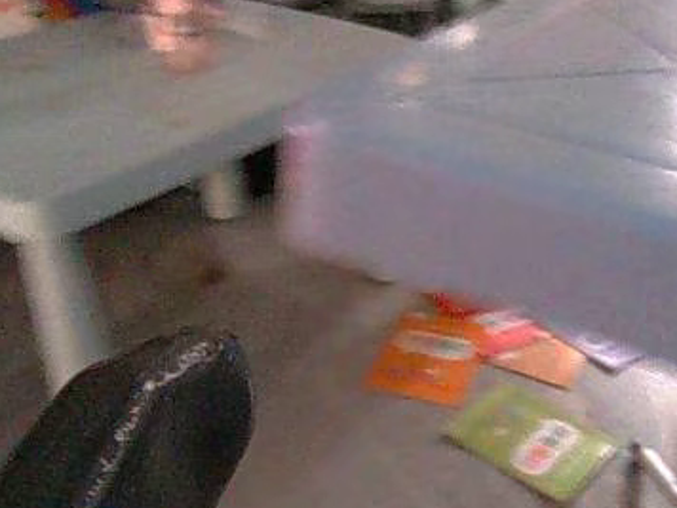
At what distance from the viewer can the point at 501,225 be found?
21.3 cm

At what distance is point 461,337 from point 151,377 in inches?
49.14

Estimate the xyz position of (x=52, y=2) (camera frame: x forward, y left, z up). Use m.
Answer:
(1.408, 0.473, 0.417)

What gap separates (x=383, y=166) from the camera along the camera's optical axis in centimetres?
22.7

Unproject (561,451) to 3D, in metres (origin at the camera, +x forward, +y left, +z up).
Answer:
(1.078, -0.323, -0.287)

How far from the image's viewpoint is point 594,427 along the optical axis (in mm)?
1121

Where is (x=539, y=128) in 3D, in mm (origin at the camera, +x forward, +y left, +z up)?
(240, -63, 39)

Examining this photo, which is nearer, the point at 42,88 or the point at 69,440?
the point at 69,440

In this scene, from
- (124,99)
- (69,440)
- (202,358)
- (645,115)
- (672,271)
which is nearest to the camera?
(69,440)

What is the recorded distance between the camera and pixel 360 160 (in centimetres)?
23.0

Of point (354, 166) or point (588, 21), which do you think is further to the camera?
point (588, 21)

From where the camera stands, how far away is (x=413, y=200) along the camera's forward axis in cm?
22.5

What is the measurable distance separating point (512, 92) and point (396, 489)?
2.759 ft

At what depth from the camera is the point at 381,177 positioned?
0.748 ft

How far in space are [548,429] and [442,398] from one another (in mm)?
169

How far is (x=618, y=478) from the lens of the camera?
103.2cm

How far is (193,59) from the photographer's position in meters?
1.08

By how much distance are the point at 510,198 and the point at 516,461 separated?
930mm

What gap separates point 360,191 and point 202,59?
0.92 metres

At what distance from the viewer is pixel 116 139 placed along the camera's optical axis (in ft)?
3.01

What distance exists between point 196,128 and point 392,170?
2.447ft

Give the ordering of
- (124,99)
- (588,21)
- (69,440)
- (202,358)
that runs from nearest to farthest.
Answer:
(69,440)
(202,358)
(588,21)
(124,99)
